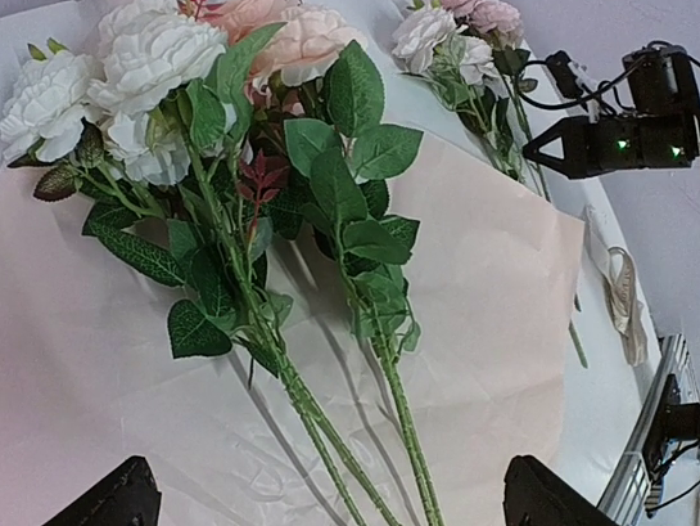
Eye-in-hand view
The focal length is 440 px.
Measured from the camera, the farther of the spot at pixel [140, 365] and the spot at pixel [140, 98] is the spot at pixel [140, 365].
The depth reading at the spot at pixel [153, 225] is 24.6 centimetres.
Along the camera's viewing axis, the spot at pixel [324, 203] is 22.4 centimetres out.
